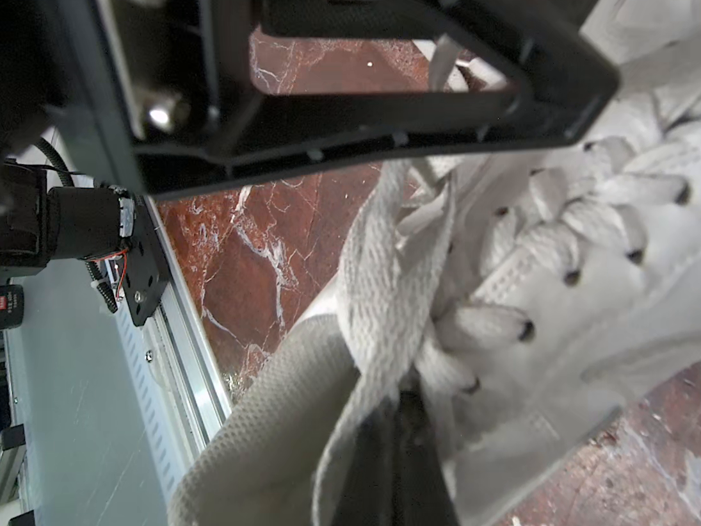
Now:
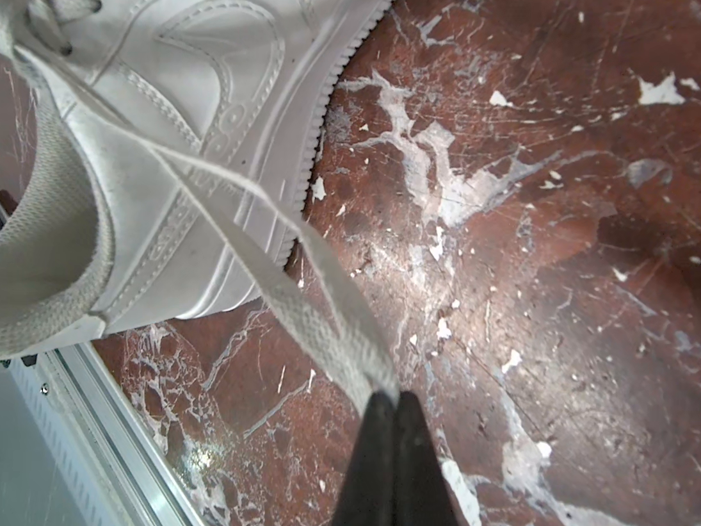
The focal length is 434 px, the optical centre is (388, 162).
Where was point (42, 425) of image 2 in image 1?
[138, 386]
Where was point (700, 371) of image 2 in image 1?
out of view
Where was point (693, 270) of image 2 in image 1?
out of view
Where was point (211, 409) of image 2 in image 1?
hidden
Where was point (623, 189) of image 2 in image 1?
out of view
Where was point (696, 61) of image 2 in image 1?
out of view
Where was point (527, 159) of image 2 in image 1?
out of view
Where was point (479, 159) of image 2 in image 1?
out of view
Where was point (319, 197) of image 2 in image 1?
hidden
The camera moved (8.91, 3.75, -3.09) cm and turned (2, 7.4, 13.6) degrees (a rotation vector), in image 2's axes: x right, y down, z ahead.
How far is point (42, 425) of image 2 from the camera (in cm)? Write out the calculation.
Match in image 1: (138, 386)
Lens distortion: small, but non-square pixels can throw off triangulation
Depth ≈ 39.6 cm
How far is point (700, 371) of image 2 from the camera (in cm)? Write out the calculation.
Match in image 1: out of view, so can't triangulate
Depth ≈ 12.9 cm
